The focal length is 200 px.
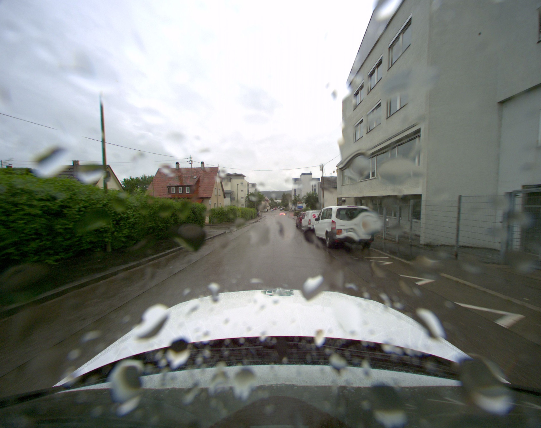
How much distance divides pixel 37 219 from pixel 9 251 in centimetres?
83

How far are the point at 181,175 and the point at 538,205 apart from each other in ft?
124

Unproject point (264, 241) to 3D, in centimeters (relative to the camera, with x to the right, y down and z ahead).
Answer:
(-54, 155, 1094)

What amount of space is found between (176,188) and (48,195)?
93.0 feet

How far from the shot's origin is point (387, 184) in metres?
14.9

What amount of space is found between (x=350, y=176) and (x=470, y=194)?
1276cm

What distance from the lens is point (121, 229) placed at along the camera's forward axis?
7801mm

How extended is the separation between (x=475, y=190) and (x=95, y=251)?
54.5ft

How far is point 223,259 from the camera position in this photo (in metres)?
7.00

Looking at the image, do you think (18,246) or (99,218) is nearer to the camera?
(18,246)

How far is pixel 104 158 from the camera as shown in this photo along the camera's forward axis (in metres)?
7.29

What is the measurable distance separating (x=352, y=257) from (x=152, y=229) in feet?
30.7

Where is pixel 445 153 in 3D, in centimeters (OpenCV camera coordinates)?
(863, -295, 1023)

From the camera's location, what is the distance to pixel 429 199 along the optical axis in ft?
34.6

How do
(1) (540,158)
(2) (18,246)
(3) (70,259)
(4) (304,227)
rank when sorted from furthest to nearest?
1. (4) (304,227)
2. (1) (540,158)
3. (3) (70,259)
4. (2) (18,246)

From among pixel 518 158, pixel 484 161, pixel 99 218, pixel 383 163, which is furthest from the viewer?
pixel 383 163

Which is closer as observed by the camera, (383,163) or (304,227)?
(304,227)

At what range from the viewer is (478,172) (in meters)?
9.92

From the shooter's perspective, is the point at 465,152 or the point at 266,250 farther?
the point at 465,152

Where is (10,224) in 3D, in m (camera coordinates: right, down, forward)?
(-5.94, 0.25, 4.55)

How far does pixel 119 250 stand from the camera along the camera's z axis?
7.80m

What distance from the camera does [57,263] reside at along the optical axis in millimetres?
5603

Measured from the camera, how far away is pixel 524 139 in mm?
8647
